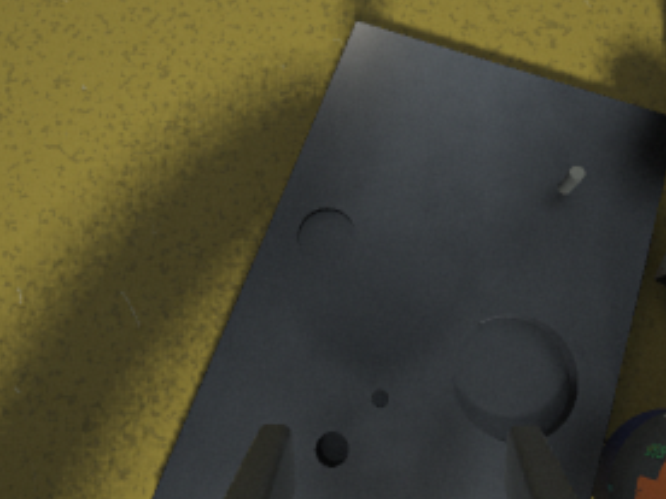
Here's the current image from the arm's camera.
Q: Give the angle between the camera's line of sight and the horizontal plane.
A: Approximately 75°
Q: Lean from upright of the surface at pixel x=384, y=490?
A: Approximately 90°
